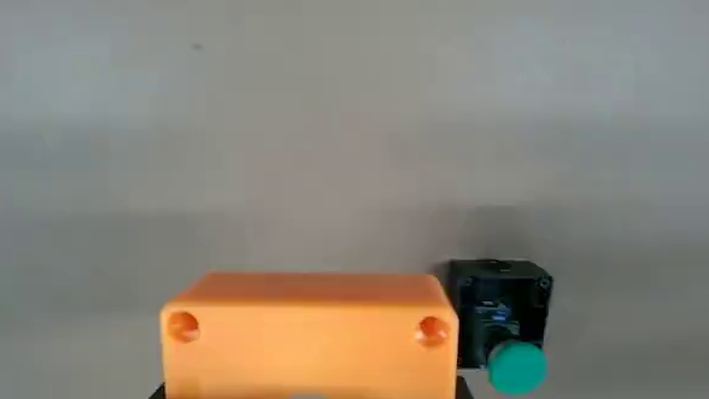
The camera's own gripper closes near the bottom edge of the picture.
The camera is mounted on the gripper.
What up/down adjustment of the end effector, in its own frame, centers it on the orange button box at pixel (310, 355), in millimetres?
It's 25 mm up.
